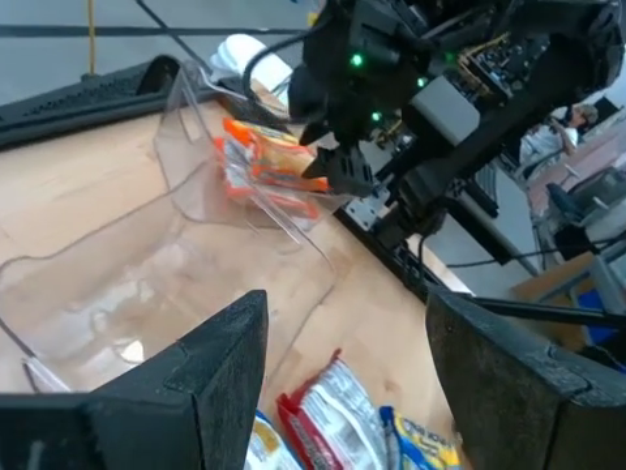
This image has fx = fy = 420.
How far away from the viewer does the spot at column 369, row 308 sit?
It's roughly 23.7 in from the lens.

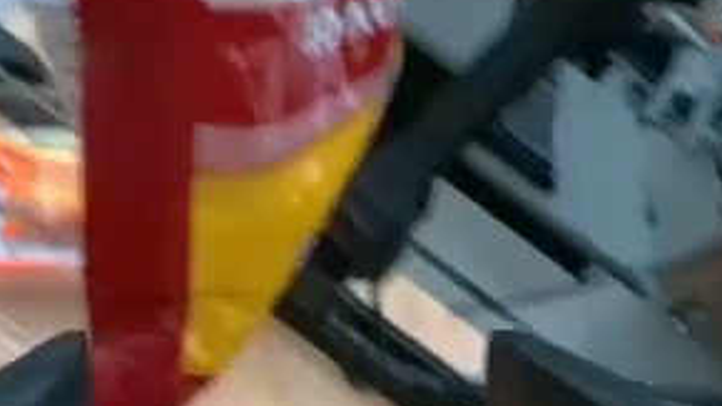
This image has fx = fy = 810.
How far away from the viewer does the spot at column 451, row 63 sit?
It's roughly 37.0 in from the lens.

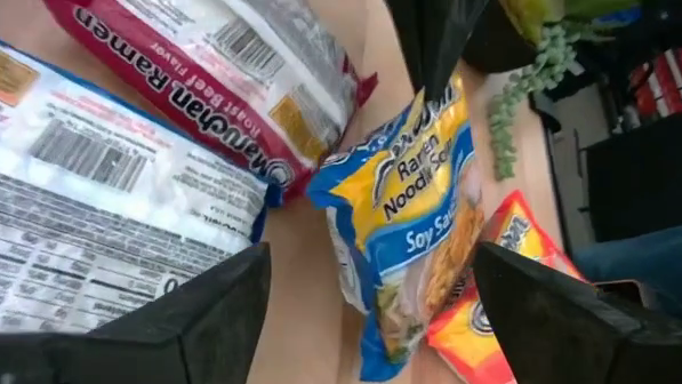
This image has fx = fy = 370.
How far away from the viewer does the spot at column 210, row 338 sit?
It's roughly 2.7 in from the lens.

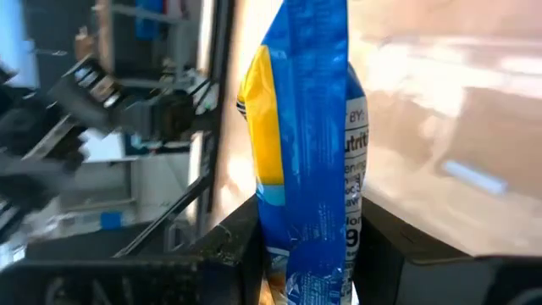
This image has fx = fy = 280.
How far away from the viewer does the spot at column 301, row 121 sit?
It's roughly 2.6 in from the lens.

